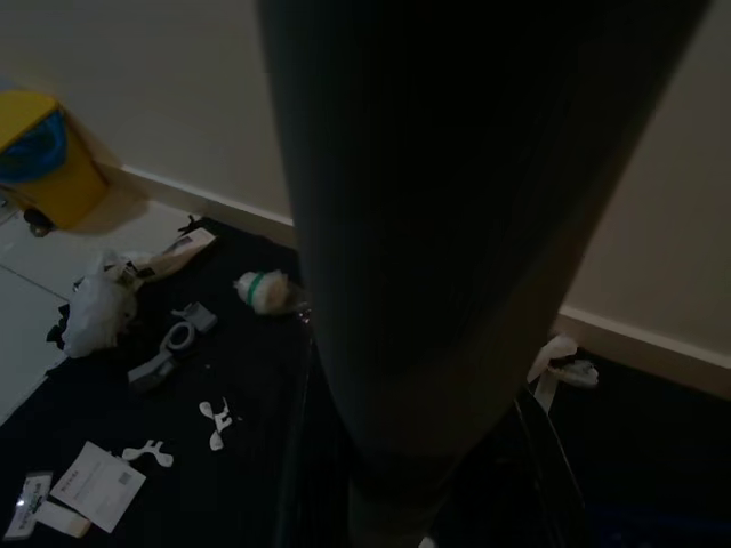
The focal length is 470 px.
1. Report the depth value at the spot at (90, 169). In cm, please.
It's roughly 103.2 cm from the lens.
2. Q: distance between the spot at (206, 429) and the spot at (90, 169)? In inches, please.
About 27.2 in, straight-line.
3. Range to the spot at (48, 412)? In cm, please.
That's 75.9 cm.
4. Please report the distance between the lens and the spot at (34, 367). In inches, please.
32.2 in, roughly.
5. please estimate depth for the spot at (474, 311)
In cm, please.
Maybe 5.3 cm.
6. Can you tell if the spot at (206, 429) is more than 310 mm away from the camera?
Yes.
